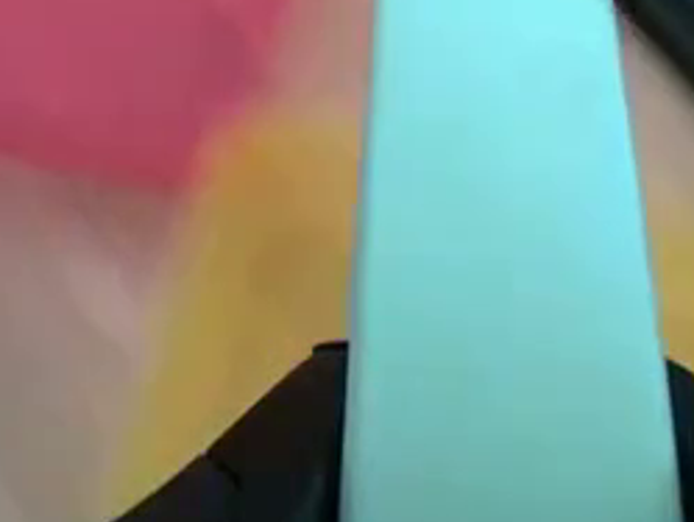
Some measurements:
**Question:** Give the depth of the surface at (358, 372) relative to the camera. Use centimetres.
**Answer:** 7.8

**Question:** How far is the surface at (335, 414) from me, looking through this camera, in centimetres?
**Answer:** 8.4

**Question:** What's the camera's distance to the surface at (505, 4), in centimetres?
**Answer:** 9.1

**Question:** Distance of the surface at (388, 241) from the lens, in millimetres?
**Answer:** 81

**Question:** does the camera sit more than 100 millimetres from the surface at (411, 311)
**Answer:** nope

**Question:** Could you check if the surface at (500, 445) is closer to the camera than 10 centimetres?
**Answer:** yep

